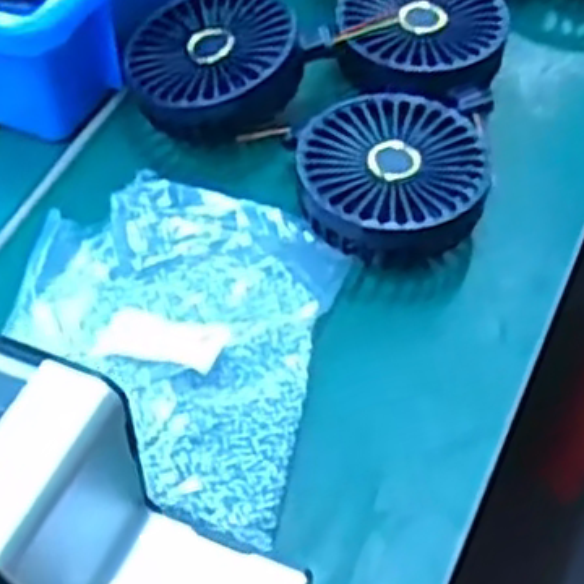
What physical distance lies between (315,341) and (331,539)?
0.099m

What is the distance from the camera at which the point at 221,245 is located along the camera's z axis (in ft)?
1.651

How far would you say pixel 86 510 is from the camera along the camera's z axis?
11.60 inches

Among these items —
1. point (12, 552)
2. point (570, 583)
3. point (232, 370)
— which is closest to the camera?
point (12, 552)

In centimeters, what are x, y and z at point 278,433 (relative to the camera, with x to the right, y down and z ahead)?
(-0.6, 5.8, 42.9)

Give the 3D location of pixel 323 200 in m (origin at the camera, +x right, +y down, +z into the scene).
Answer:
(0.014, -0.040, 0.481)

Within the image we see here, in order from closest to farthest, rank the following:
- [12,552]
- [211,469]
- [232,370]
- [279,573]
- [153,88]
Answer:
[12,552] < [279,573] < [211,469] < [232,370] < [153,88]

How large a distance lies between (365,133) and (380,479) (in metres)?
0.172

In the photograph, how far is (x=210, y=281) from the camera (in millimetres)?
488

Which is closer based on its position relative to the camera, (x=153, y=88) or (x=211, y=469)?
(x=211, y=469)

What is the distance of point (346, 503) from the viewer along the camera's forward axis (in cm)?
41.5

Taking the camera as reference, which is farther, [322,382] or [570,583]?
[570,583]

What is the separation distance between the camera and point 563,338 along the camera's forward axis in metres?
1.117

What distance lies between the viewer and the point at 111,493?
12.03 inches

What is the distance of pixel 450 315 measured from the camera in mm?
483

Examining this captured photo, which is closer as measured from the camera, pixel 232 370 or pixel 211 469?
pixel 211 469

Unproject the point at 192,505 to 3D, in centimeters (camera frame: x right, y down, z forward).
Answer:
(-3.7, 8.0, 39.4)

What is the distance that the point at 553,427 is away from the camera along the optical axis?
115.5 centimetres

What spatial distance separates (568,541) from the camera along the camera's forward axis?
1.159m

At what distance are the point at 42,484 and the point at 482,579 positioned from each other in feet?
3.172

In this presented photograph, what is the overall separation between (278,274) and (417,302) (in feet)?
0.214

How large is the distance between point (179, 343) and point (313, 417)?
64mm

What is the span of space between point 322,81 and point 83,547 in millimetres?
352
